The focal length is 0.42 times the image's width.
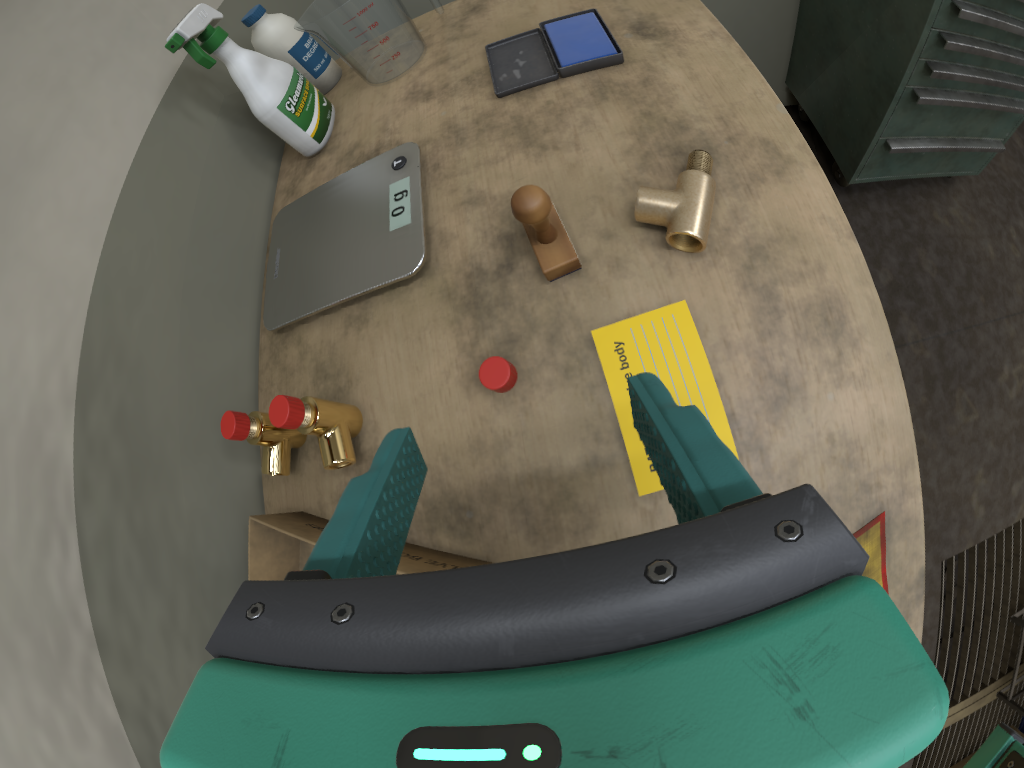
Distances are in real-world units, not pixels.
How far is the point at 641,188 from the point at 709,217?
5.7 cm

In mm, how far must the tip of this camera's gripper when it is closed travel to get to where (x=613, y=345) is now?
178

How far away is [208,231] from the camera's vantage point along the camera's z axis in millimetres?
383

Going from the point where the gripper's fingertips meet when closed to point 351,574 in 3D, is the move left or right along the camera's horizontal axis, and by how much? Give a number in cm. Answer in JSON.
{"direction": "left", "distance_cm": 4.1}

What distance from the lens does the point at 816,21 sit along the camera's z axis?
0.649 m

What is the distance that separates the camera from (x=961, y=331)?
31.77 inches

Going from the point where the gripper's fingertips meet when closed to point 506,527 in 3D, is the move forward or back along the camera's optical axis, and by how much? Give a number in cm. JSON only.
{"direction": "forward", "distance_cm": 16.2}

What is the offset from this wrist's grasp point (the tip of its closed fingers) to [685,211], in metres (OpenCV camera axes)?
(0.123, -0.141, 0.125)

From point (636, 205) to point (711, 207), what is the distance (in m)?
0.059

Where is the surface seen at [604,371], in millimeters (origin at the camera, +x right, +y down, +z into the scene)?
(68, -9, 308)

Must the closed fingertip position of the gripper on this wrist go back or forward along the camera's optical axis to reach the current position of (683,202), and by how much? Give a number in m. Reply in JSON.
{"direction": "forward", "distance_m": 0.127}

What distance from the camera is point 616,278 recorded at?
1.044 feet

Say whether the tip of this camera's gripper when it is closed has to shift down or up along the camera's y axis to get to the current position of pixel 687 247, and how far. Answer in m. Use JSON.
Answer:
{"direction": "up", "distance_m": 0.121}

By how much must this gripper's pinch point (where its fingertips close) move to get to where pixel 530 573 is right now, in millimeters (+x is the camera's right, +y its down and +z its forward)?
(-1, 14, -92)

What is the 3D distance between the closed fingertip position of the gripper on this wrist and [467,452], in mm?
191

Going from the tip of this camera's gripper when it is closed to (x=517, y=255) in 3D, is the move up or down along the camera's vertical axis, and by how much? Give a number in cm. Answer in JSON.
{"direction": "up", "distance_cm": 12.4}

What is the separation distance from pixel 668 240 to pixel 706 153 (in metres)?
0.087

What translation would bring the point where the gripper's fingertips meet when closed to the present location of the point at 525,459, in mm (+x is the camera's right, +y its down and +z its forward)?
(7, 42, 167)

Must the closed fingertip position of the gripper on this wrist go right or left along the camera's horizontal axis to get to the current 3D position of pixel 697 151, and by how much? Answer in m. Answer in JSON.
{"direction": "right", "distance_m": 0.146}

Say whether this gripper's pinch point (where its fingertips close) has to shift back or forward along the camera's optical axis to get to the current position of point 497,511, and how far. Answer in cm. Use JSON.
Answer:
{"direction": "forward", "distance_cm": 16.7}
